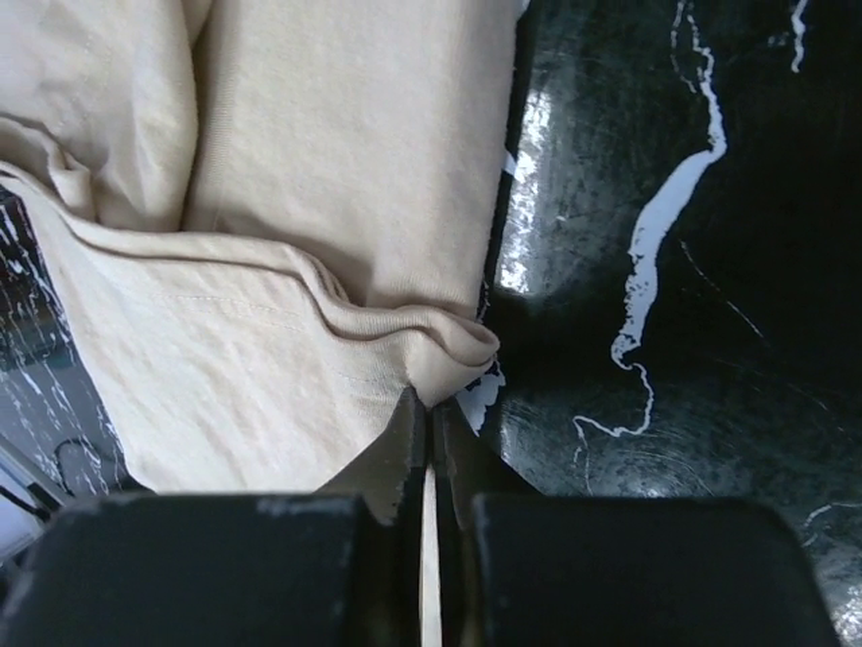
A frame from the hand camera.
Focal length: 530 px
the tan cloth at (256, 181) separation from fingertips ... 77 mm.
